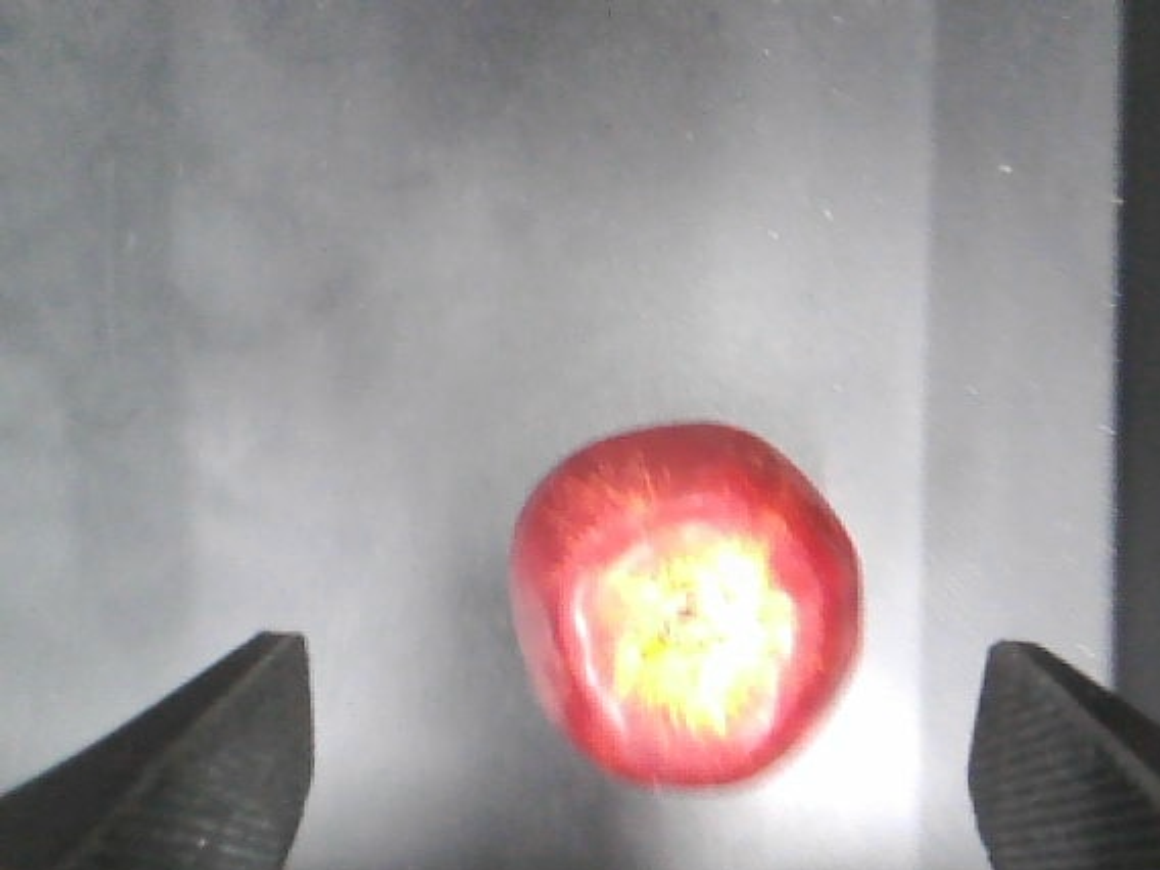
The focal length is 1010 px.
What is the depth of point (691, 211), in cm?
25.6
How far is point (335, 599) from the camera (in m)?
0.257
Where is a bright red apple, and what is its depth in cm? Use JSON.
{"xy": [687, 593], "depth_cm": 18.1}
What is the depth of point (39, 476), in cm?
26.0
